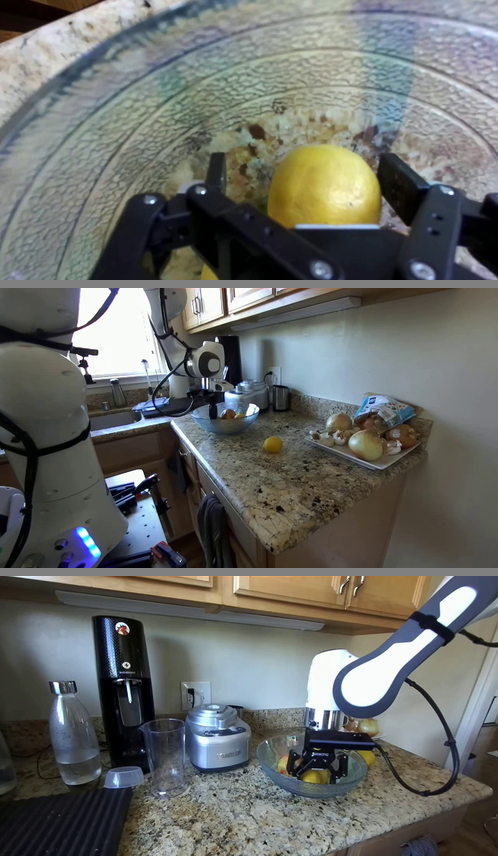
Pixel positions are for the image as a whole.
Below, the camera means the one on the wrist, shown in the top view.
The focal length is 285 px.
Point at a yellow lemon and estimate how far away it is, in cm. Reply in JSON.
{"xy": [325, 186], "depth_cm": 12.7}
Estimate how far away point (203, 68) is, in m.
0.104
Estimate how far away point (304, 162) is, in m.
0.137
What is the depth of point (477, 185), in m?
0.191
